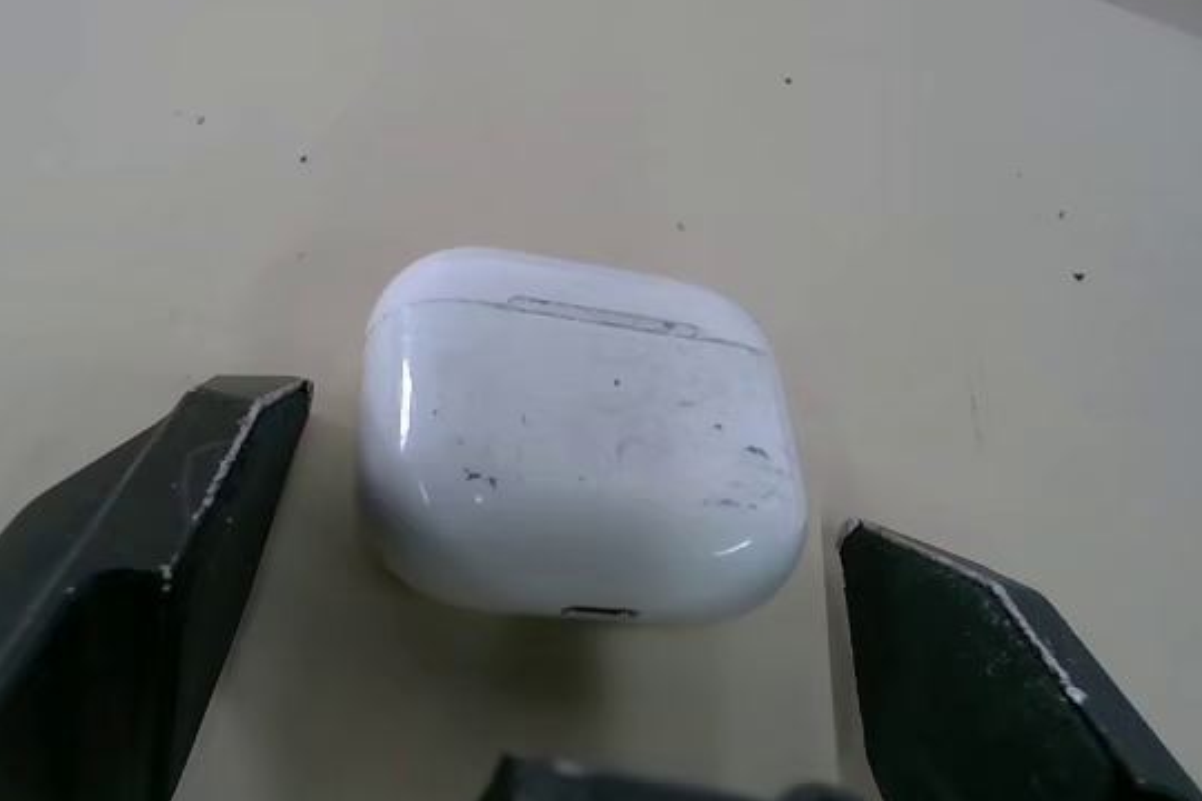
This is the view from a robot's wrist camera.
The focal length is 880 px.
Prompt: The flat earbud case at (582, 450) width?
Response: 4.6 cm.

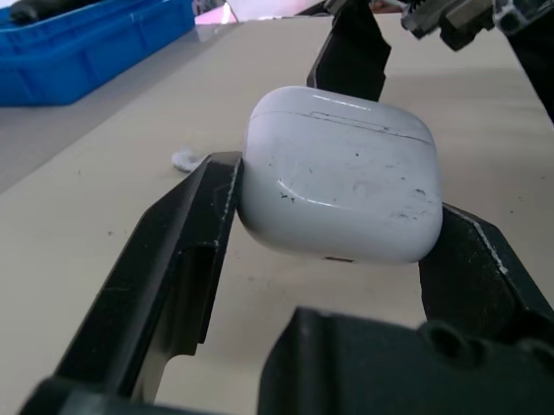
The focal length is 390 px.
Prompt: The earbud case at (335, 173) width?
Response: 4.5 cm.

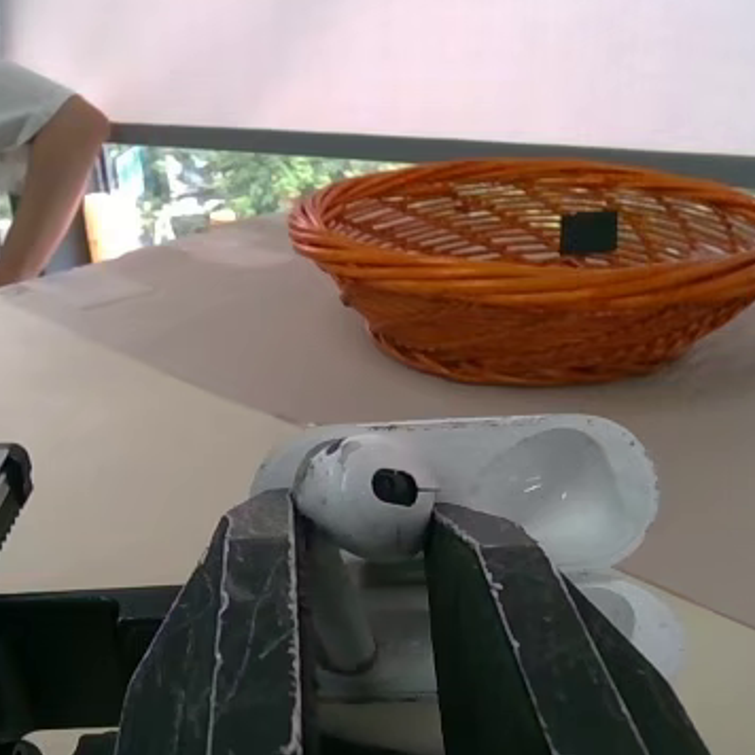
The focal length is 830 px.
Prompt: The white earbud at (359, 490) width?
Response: 1.7 cm.

